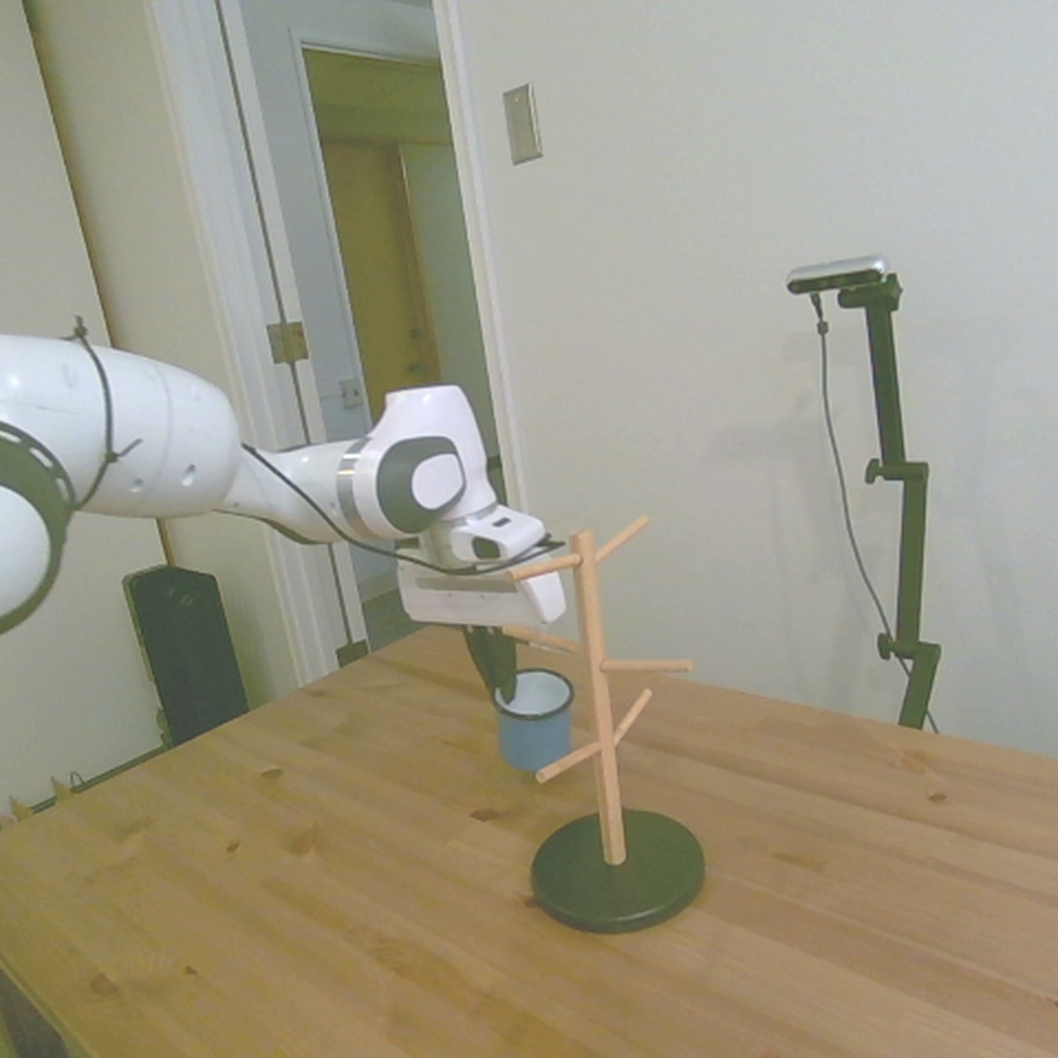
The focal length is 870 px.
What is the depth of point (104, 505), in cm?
55.4
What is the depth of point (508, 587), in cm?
86.6
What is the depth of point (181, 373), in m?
0.580
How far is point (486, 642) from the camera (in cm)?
92.0
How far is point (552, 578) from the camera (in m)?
0.856
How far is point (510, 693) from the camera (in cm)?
93.9
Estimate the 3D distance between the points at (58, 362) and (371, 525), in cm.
30.6
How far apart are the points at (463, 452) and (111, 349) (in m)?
0.347
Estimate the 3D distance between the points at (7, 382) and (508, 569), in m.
0.456
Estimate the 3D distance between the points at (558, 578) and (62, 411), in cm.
47.5
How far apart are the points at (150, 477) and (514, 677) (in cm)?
48.1
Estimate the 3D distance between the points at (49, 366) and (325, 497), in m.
0.296
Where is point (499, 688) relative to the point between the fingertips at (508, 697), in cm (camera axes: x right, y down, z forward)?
-0.9, -1.2, -1.5
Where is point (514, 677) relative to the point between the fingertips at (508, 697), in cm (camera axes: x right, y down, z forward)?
0.8, -2.3, -0.8
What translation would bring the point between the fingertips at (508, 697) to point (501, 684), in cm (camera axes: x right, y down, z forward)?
-0.6, -1.8, -1.9
